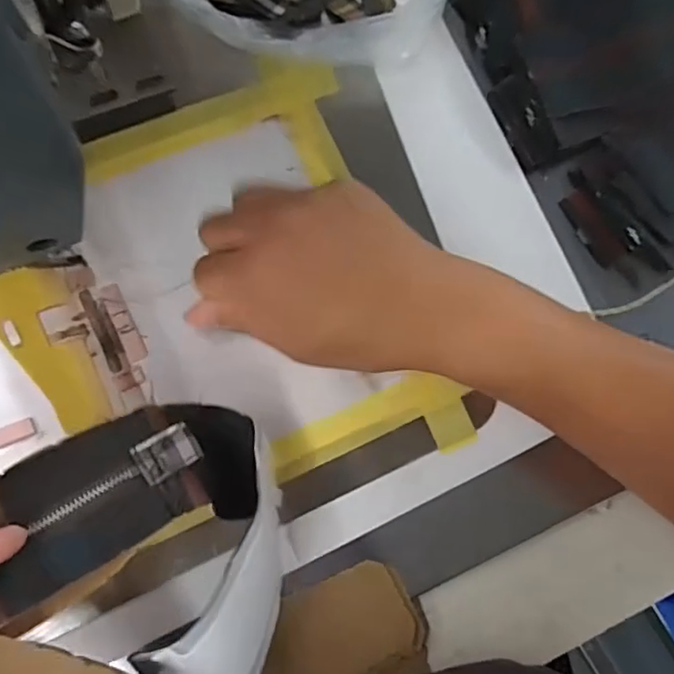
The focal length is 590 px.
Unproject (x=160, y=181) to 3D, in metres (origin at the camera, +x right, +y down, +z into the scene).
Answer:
(-0.105, -0.089, 0.377)

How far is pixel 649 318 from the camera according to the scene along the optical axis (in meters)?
0.36

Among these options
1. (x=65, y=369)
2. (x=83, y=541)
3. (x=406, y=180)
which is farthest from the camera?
(x=406, y=180)

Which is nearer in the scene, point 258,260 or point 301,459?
point 258,260

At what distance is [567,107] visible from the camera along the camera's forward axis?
377 millimetres

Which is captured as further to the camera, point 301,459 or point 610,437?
point 301,459

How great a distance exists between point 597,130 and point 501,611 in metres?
0.30

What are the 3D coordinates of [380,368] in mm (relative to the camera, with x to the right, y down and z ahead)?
(22, 17, 284)

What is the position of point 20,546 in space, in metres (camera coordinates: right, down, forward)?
(-0.123, 0.084, 0.229)

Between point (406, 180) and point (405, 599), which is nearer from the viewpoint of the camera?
point (405, 599)

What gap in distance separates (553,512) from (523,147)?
0.752ft

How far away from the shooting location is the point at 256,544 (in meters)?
0.27

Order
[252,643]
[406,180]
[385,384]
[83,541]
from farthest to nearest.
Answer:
[406,180]
[385,384]
[252,643]
[83,541]

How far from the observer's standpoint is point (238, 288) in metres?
0.28

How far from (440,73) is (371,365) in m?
0.22

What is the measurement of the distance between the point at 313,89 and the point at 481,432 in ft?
0.77

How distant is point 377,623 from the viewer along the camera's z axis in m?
0.30

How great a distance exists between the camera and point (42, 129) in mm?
180

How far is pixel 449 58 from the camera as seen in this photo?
40.6cm

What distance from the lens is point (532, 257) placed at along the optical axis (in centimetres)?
37.4

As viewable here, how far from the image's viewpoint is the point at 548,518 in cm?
33.5

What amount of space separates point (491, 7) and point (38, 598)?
41.6 centimetres

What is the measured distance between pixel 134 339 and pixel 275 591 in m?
0.16
